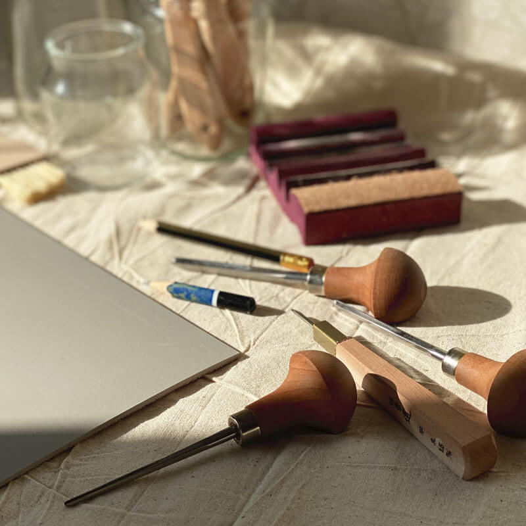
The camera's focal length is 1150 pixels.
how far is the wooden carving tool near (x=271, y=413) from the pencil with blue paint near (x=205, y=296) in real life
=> 9.6 cm
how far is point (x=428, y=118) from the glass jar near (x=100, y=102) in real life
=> 19.5 cm
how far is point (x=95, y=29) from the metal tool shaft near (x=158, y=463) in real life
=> 33.3 cm
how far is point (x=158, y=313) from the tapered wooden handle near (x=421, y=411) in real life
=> 13.4 cm
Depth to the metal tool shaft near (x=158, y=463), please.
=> 41.5 cm
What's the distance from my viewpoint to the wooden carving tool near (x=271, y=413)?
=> 42.5 cm
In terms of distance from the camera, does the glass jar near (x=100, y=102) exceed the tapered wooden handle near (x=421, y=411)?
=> yes
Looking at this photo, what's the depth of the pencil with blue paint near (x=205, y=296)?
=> 50.7 cm
